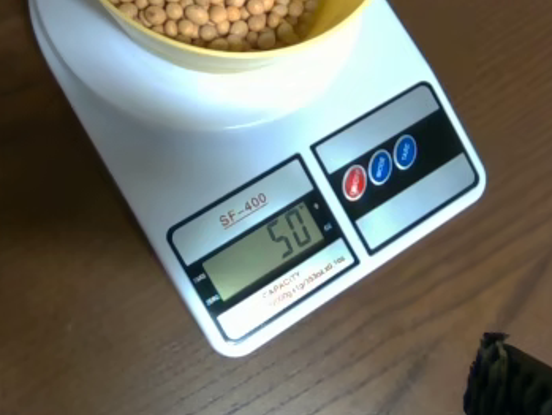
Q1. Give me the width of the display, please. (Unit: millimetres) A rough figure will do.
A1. 18 mm.

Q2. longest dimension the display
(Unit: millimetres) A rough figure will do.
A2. 51 mm.

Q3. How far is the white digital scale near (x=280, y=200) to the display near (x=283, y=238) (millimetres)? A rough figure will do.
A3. 16 mm.

